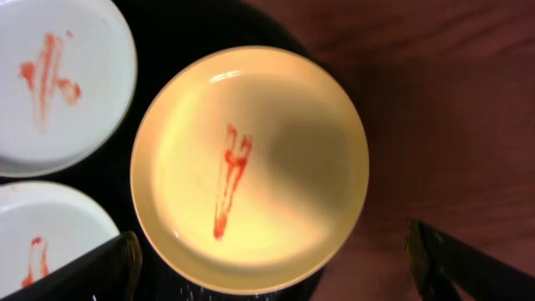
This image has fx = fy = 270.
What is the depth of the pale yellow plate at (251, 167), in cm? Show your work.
Physical size ≈ 18.0 cm
Opposite edges: (130, 173), (368, 173)
Size in pixels = 368 - 130 = 238 px
Depth = focal length × physical size / size in pixels = 270 × 18.0 / 238 = 20.4 cm
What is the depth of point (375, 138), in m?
0.235
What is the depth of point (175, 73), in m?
0.249
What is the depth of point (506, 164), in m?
0.225
